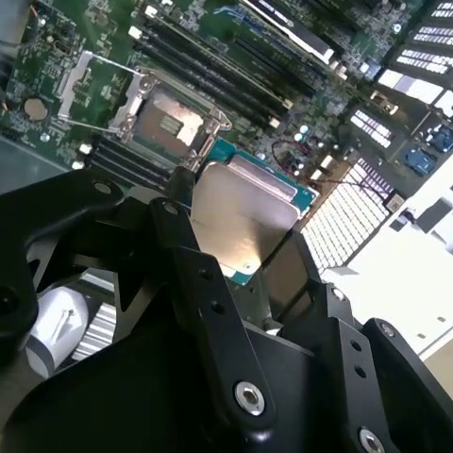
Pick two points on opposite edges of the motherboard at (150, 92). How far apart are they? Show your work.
Physical size ≈ 33.0 cm
Edge pixels: (8, 92), (360, 92)
Size in the image = 360 - 8 = 352 px
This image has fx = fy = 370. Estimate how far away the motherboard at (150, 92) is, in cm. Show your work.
Distance = focal length · physical size / size in the image = 370 · 33.0 / 352 = 34.7 cm
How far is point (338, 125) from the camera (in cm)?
37.0
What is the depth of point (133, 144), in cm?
37.1
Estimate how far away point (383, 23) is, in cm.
32.4
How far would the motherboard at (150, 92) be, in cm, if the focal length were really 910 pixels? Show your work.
Distance = focal length · physical size / size in the image = 910 · 33.0 / 352 = 85.3 cm
